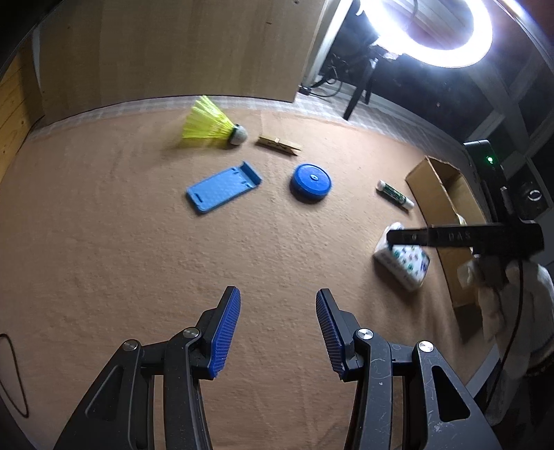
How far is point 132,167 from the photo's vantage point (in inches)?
8.18

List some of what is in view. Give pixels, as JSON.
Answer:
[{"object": "ring light", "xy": [440, 31]}, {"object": "wooden board", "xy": [172, 52]}, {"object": "black cable", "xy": [18, 367]}]

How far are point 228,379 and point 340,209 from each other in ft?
0.738

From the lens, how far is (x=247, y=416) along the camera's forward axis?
0.436 ft

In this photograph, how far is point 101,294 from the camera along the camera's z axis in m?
0.143

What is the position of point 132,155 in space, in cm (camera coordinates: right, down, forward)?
(-18.8, -10.4, 21.5)

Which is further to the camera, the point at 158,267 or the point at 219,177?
the point at 219,177

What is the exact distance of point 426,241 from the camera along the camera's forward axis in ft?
0.561

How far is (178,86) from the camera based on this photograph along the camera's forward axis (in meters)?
0.278

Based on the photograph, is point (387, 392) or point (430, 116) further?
point (430, 116)

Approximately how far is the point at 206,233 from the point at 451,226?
8.86 inches

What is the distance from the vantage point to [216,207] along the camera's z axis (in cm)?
21.4

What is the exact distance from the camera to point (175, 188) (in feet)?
0.693

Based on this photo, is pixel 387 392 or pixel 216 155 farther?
pixel 216 155

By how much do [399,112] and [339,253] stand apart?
0.609 metres

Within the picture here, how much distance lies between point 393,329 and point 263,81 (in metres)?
0.432

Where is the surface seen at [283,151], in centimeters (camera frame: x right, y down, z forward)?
(0.7, -11.7, 27.8)

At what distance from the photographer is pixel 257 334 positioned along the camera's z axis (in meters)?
0.171
